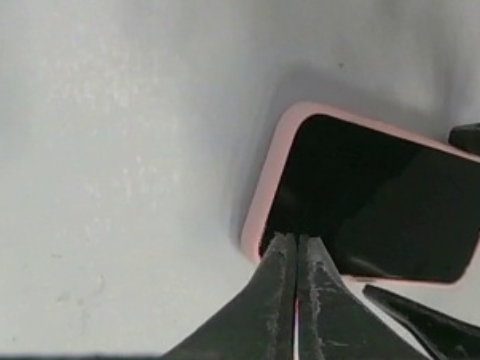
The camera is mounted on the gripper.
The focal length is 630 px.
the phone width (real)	0.072 metres
